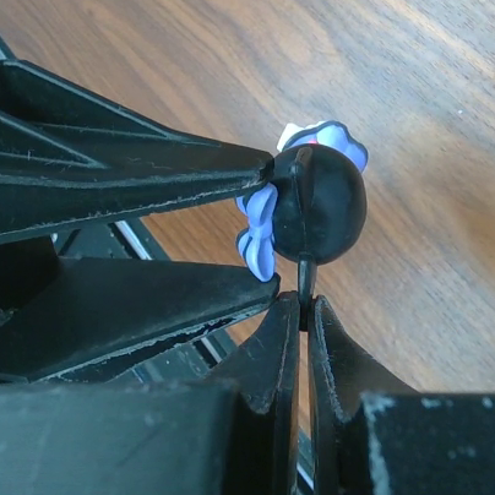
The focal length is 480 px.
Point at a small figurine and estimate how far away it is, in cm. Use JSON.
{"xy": [305, 215], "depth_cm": 12.6}
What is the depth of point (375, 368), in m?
0.087
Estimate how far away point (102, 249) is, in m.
0.387
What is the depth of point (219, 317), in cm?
12.7
